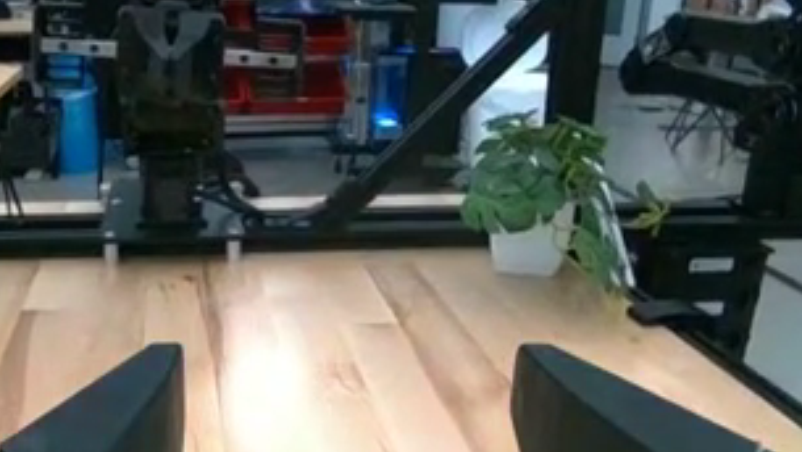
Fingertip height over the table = 20.5 centimetres
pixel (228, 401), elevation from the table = 0.0 centimetres
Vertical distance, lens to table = 25.9 centimetres
